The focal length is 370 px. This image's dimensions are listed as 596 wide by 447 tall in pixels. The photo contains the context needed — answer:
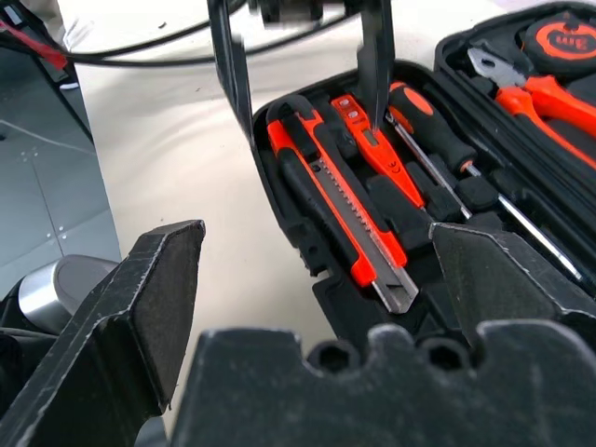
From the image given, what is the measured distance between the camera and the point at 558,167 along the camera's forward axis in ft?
0.665

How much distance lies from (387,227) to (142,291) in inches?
6.21

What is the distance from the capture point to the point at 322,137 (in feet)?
0.763

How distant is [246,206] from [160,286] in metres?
0.179

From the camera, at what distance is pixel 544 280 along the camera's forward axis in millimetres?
63

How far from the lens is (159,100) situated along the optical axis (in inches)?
12.63

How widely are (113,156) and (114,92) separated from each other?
0.084 metres

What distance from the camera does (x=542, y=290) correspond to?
0.202 feet

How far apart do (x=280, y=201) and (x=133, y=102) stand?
196 millimetres

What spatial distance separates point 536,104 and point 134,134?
0.296m

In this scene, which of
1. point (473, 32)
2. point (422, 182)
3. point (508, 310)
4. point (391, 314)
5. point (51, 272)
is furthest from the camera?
point (51, 272)

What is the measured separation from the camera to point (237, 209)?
0.807ft

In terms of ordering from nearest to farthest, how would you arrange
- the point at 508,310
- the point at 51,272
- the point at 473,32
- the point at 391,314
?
the point at 508,310, the point at 391,314, the point at 473,32, the point at 51,272

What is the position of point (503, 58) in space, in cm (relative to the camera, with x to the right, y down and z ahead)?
(15.0, -11.7, 26.1)

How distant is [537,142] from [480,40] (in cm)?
11.2

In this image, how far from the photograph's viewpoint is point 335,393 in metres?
0.044

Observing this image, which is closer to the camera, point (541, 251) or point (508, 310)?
point (508, 310)

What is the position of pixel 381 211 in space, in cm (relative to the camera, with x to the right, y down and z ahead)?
(5.0, -0.6, 20.8)

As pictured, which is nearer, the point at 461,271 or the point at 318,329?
the point at 461,271

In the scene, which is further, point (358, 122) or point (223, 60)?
point (358, 122)

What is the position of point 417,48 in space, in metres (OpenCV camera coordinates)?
(0.104, -0.145, 0.306)

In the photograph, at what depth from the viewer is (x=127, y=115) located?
317mm

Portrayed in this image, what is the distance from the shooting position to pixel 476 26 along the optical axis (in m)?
0.276
